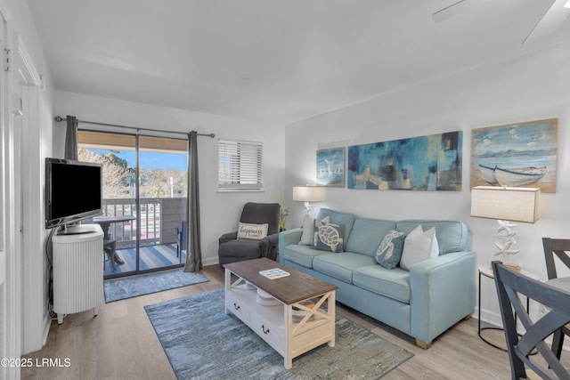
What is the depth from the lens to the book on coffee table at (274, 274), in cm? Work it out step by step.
Edge pixels: (259, 272), (290, 274)
Physical size across the view ≈ 29.3 cm
Size in pixels = √((290 − 259)² + (274 − 272)²) = 31 px
Focal length ≈ 290 px
Depth = focal length × physical size / size in pixels = 290 × 29.3 / 31 = 274.1 cm
